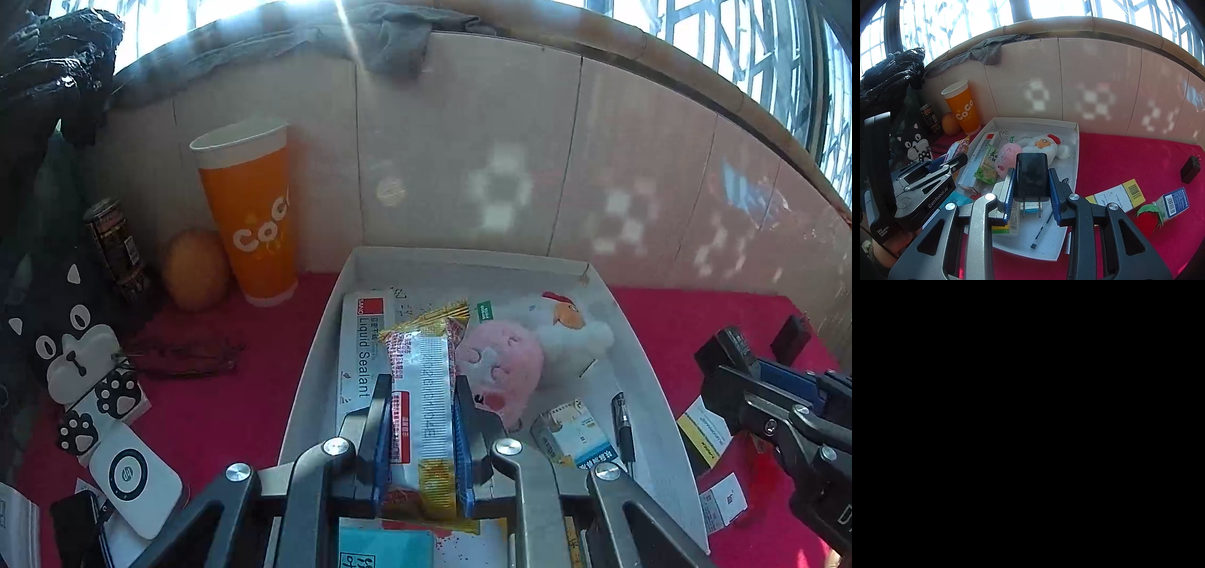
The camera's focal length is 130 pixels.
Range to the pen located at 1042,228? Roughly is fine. 19 cm
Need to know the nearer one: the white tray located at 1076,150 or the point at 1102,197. the point at 1102,197
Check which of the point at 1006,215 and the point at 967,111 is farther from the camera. the point at 967,111
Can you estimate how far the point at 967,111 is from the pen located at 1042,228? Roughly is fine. 35 cm
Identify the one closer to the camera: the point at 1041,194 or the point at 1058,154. the point at 1041,194
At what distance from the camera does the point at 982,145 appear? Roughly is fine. 32 cm
